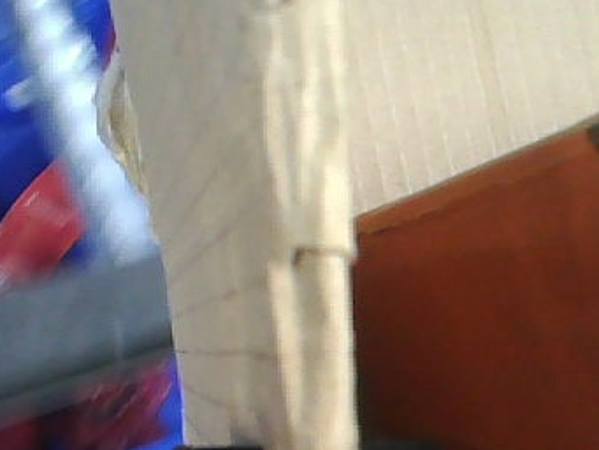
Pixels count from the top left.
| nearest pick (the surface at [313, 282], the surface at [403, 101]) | the surface at [313, 282] |
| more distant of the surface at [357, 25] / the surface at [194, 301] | the surface at [357, 25] |
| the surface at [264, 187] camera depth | 8.4 cm |
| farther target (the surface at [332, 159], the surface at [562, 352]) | the surface at [562, 352] |
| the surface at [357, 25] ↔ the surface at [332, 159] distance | 21.3 cm |
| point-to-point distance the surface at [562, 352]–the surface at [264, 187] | 6.1 cm |
